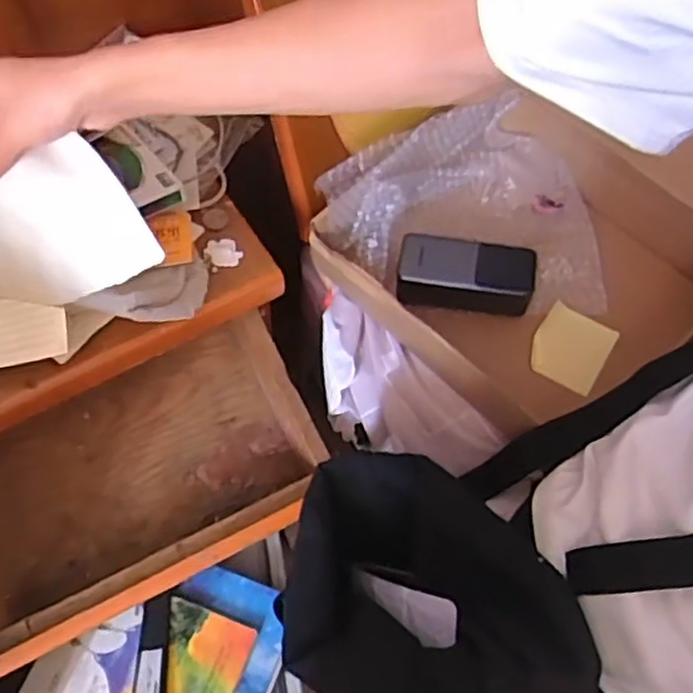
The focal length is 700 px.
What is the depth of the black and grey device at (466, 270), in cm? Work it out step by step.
Edge pixels: (397, 268), (534, 284)
Physical span ~ 13.8 cm
Span in the image = sqrt((534 - 397)**2 + (284 - 268)**2) = 138 px
Distance from the camera = focal length * physical span / span in the image = 700 * 13.8 / 138 = 70.0 cm
